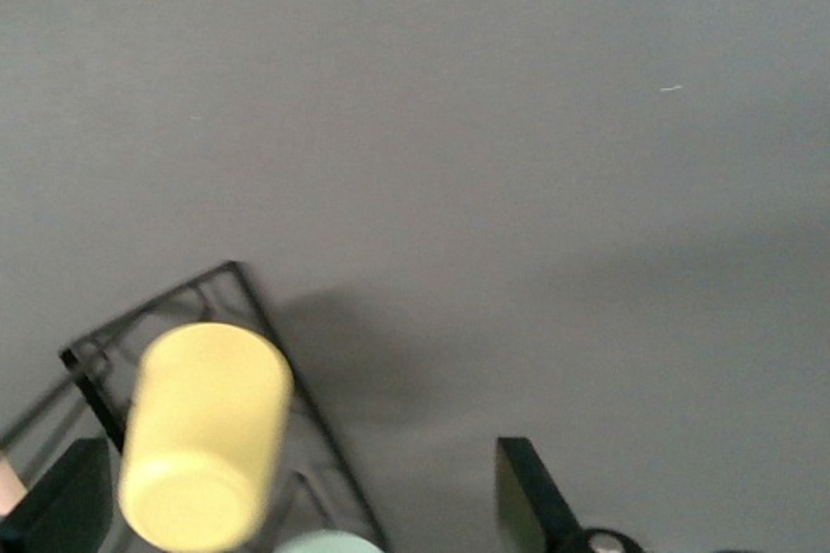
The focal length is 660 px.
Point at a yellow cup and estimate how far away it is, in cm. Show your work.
Location: (214, 384)
Endpoints: (129, 422), (276, 455)
Span in pixels = √((276 − 129)² + (455 − 422)²) = 151 px
Actual span ≈ 6.9 cm
Depth = focal length × actual span ÷ span in pixels = 660 × 6.9 ÷ 151 = 30.2 cm
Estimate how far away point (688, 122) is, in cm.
36.3
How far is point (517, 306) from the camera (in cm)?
39.6
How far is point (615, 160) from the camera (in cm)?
37.1
